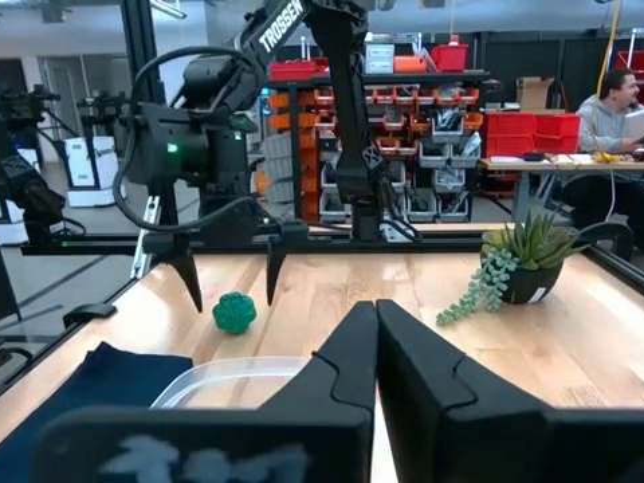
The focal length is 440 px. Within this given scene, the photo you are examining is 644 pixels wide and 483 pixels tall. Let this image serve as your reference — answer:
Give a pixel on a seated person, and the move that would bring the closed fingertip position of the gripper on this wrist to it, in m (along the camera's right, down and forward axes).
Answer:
(616,121), offset (1.482, -0.628, 2.049)

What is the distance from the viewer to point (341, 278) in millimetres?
626

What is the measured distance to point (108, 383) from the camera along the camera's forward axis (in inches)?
15.15

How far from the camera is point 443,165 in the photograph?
2046 millimetres

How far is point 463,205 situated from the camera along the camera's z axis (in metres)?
2.106

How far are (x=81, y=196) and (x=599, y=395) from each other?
12.955 feet

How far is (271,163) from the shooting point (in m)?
2.536

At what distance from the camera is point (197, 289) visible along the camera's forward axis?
1.616 feet

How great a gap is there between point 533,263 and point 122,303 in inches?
19.93

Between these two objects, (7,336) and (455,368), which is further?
(7,336)

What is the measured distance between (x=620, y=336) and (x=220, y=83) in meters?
0.502

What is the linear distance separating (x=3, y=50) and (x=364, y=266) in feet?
15.384

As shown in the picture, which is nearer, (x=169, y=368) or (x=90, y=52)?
(x=169, y=368)

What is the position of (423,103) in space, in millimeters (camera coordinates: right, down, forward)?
(486, -661, 2075)

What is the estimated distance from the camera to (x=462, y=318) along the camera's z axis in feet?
1.666

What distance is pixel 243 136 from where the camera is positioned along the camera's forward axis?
45.8 cm

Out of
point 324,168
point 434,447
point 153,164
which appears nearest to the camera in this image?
point 434,447

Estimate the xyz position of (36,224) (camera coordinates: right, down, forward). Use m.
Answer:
(-0.466, -0.027, 0.713)
